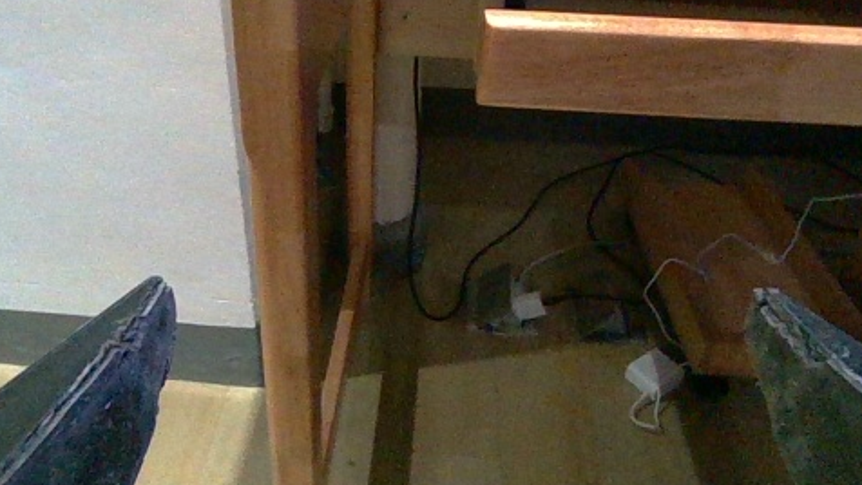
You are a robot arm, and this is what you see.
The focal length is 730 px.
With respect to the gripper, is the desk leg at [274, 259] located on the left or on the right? I'd say left.
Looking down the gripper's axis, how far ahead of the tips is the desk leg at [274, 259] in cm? The desk leg at [274, 259]: 30.1cm.
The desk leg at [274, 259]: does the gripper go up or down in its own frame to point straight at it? It's down.
